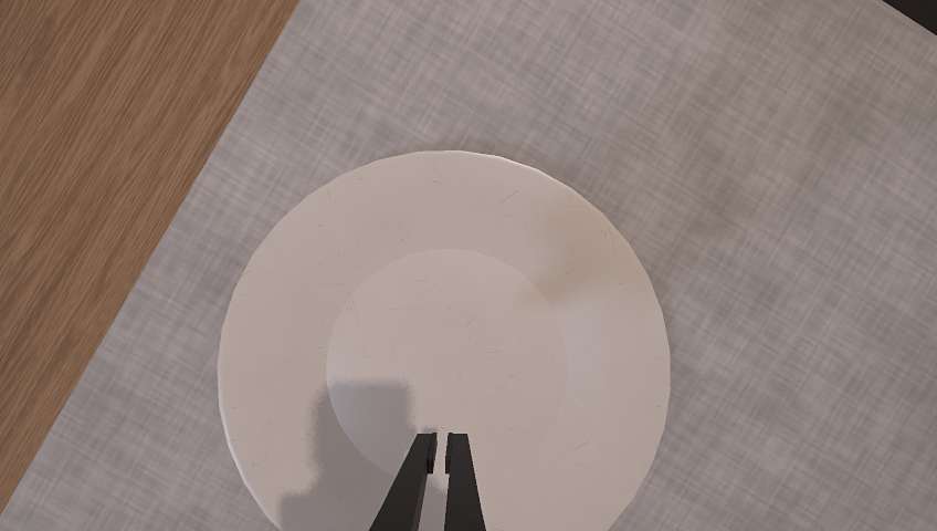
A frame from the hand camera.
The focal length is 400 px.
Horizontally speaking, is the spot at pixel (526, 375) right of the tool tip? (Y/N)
Y
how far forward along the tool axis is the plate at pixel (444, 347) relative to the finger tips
For the fingertips to be even with the plate, the arm must advance 8.6 cm.
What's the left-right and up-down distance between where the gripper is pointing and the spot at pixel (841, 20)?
For a straight-on approach to the spot at pixel (841, 20), shift the end effector 23.5 cm to the right and 20.9 cm up.
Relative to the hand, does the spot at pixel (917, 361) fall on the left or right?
With the gripper as reference, the spot at pixel (917, 361) sits to the right.
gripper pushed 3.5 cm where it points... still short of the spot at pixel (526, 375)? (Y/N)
Y
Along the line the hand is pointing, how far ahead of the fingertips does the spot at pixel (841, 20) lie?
The forward offset of the spot at pixel (841, 20) from the gripper's fingertips along the gripper's pointing direction is 10.2 cm.
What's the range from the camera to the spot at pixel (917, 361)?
Along the camera's viewing axis, the spot at pixel (917, 361) is 24.9 cm out.
